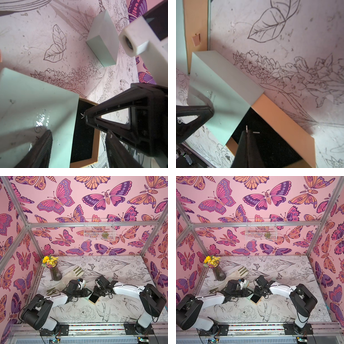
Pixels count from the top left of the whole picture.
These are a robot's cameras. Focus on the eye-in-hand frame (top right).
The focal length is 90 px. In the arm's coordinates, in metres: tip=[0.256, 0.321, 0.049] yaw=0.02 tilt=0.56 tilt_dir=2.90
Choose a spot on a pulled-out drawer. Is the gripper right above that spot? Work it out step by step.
Pulled-out drawer: at (282, 123)
Where the gripper would land: (263, 113)
Error right in the image ≈ 0.027 m
Error up in the image ≈ 0.012 m (measured parallel to the ground, though from here the point appears below the landing spot)
Image right, in the arm's axes = (cos(yaw), sin(yaw)) = (cos(0.02), sin(0.02)) = (1.000, 0.020)
Image up, in the arm's axes = (-sin(yaw), cos(yaw)) = (-0.020, 1.000)
Move = error right × image right + error up × image up = 0.027 × (1.000, 0.020) + 0.012 × (-0.020, 1.000) = (0.027, 0.013) m
Goal = tip + move = (0.256, 0.321) + (0.027, 0.013) = (0.283, 0.334) m
Length of the move = √(0.027² + 0.013²) = 0.030 m
Lined up (within 0.02 m)? 0.030 ≥ 0.02, so no
